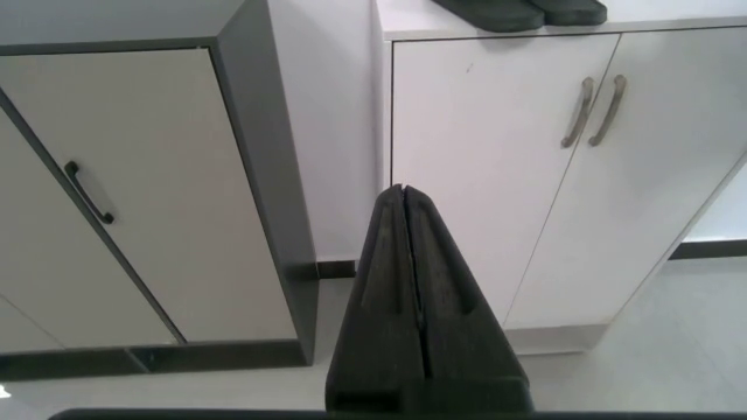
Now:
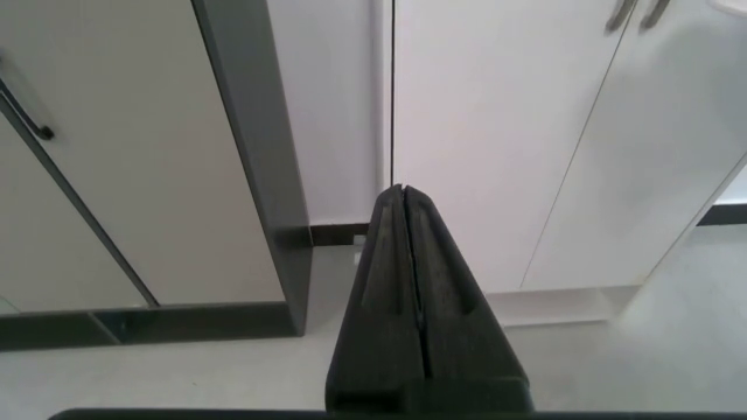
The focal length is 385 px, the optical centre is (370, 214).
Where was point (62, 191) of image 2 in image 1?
[114, 258]
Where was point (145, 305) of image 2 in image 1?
[174, 342]
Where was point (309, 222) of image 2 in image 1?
[316, 258]
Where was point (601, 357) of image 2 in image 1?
[576, 386]
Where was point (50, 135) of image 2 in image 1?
[111, 220]
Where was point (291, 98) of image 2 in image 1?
[302, 159]
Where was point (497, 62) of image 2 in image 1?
[476, 167]
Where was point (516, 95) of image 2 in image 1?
[492, 188]
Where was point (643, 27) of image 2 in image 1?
[591, 145]
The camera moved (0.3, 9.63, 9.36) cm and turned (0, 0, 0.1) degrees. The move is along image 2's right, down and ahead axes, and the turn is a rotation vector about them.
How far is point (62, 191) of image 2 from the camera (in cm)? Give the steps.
In image 1: (114, 258)
Lens distortion: small
With the camera's turn undone = (114, 258) rotated by (0, 0, -0.1) degrees = (114, 258)
Parallax in y = 258 - 191 = 67 px
Pixels from centre = 258 - 214 = 44 px
Depth = (focal length * move down - pixels from centre * move ahead) / parallax = (385 * 9.63 - 44 * 9.36) / 67 = (3707.55 - 411.84) / 67 = 3295.71 / 67 = 49.2 cm
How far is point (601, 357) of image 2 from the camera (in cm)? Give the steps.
In image 1: (576, 386)
Lens distortion: small
With the camera's turn undone = (576, 386) rotated by (0, 0, -0.1) degrees = (576, 386)
Parallax in y = 386 - 357 = 29 px
Pixels from centre = 386 - 214 = 172 px
Depth = (focal length * move down - pixels from centre * move ahead) / parallax = (385 * 9.63 - 172 * 9.36) / 29 = (3707.55 - 1609.92) / 29 = 2097.63 / 29 = 72.3 cm
